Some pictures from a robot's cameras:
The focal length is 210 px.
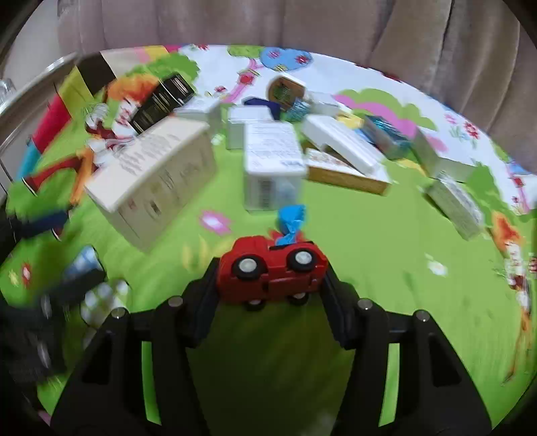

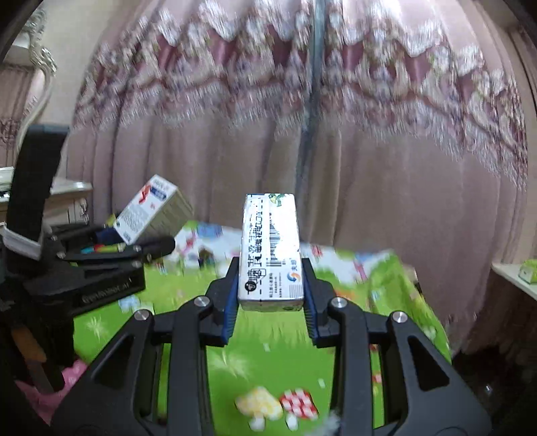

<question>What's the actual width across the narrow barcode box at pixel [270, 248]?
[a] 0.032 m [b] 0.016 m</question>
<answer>a</answer>
